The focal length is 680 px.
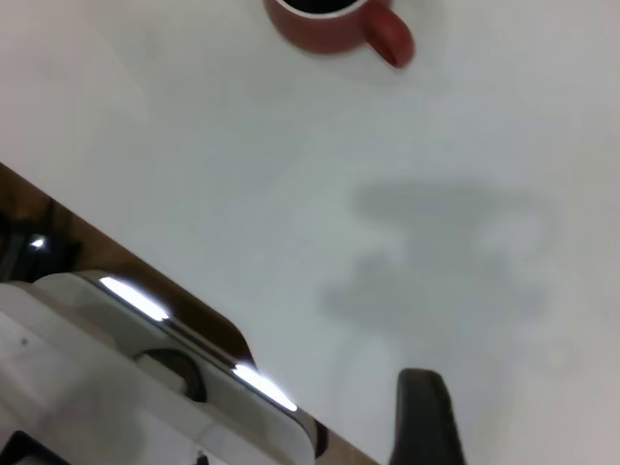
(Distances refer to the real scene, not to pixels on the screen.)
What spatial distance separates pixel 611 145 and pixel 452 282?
0.160 metres

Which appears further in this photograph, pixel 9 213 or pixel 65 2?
pixel 9 213

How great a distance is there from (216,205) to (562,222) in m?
0.270

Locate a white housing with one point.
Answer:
(99, 392)

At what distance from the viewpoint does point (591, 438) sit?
530 millimetres

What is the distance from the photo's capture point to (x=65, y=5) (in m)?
0.552

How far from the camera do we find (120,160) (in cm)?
55.0

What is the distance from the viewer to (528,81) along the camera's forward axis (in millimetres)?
531

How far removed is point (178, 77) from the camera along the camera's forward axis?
547 millimetres

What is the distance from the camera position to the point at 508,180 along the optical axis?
0.533 m

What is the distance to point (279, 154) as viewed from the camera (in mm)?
543

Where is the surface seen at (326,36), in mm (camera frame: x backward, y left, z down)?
(-486, -12, -140)

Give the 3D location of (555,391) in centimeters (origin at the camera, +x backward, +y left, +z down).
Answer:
(-53.1, -18.9, 12.3)

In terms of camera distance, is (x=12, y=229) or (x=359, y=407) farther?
(x=12, y=229)

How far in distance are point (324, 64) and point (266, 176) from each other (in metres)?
0.100

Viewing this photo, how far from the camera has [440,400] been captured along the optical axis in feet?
0.364

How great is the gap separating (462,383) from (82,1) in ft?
1.407

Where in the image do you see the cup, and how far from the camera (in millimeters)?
(330, 6), 473 millimeters
